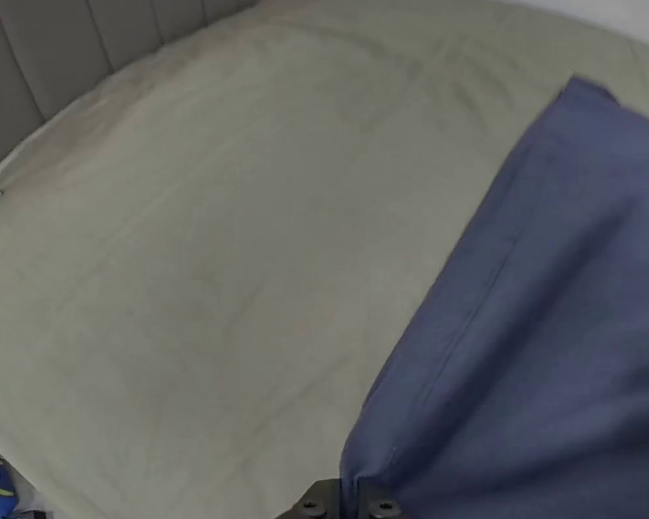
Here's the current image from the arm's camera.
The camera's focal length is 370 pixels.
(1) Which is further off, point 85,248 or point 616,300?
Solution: Point 85,248.
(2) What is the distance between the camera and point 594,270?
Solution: 17.6 cm.
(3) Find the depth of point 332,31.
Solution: 49.2 cm.
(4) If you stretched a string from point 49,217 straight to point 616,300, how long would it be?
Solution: 42.3 cm.
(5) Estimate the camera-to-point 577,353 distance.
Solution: 14.6 cm.
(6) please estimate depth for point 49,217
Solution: 27.3 cm.
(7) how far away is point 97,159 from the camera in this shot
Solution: 32.7 cm.
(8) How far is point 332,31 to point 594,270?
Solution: 48.8 cm.
